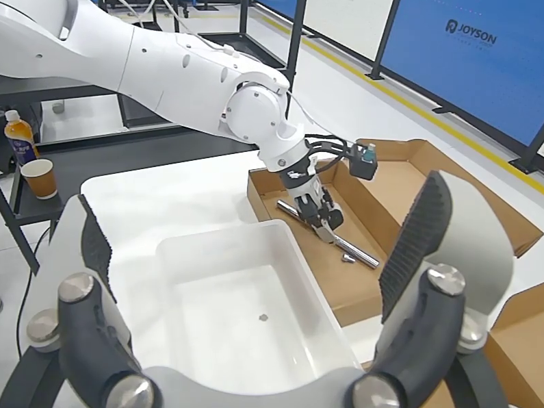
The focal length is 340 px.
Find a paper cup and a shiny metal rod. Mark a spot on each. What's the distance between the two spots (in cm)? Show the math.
Paper cup: pixel (39, 175), depth ~ 76.8 cm
Shiny metal rod: pixel (282, 205), depth ~ 63.7 cm
Gap across the image ~ 57.0 cm
Depth gap = 76.8 - 63.7 = 13.1 cm
Straight-line distance = sqrt(gap across the image**2 + depth gap**2) = sqrt(57.0**2 + 13.1**2) = 58.5 cm
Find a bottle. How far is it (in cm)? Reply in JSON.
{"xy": [18, 130], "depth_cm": 78.9}
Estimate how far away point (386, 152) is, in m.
0.742
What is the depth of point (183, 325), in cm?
45.3
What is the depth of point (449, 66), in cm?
206.7
